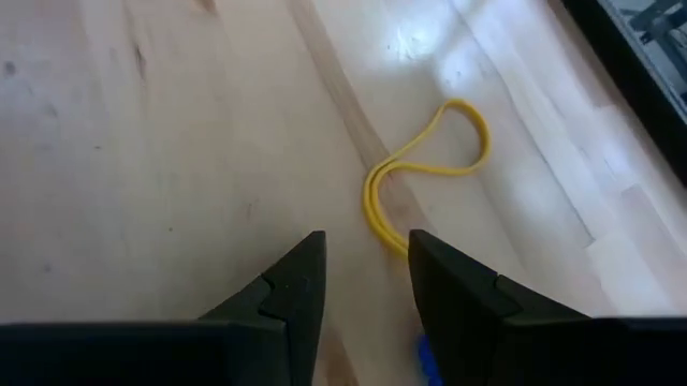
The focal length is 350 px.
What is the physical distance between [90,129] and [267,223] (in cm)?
5.9

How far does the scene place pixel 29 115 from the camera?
9.8 centimetres

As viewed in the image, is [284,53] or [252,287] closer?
[252,287]

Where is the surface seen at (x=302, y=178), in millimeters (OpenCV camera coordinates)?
(-14, -4, 126)

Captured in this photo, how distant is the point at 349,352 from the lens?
110 millimetres

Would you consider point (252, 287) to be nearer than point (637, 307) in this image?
Yes

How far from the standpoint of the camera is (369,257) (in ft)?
0.413

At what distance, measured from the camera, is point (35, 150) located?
95 millimetres

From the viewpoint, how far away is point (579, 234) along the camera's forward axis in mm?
180

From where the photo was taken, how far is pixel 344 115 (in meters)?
0.145

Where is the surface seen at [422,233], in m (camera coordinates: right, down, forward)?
(0.024, 0.013, 0.104)

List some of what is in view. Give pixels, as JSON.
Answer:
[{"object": "yellow rubber band", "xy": [373, 197]}]

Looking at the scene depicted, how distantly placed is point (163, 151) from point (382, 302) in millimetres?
88

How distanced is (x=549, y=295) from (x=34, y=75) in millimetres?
207

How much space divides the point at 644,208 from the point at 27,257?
11.57 inches

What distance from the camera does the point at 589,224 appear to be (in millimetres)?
186

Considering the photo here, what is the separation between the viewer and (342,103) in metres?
0.147

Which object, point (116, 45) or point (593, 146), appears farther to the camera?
point (593, 146)
